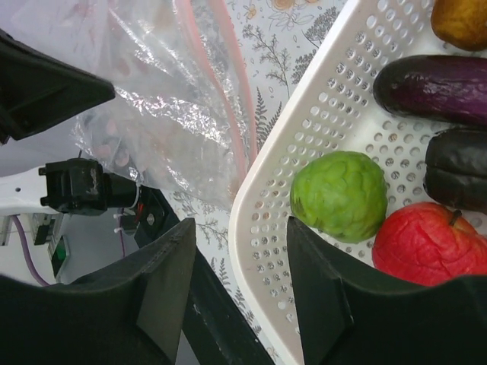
[request] Which side of the gripper, from the camera's view, would a correct description put the eggplant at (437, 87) on, left or right?
[reply] right
[request] If the gripper must avoid moving toward the eggplant, should it shift left or right in the camera image?
[reply] left
